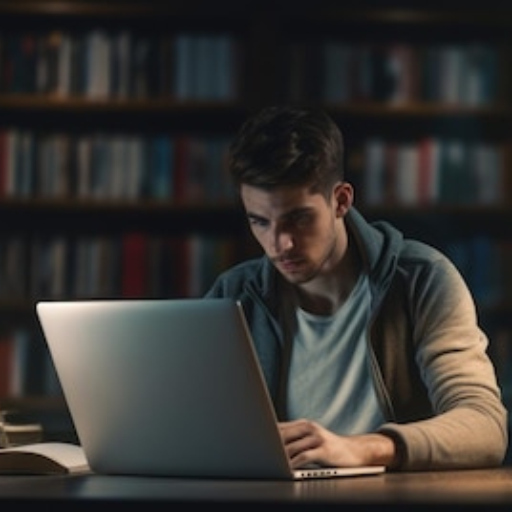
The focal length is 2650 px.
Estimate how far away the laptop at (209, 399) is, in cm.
279.9
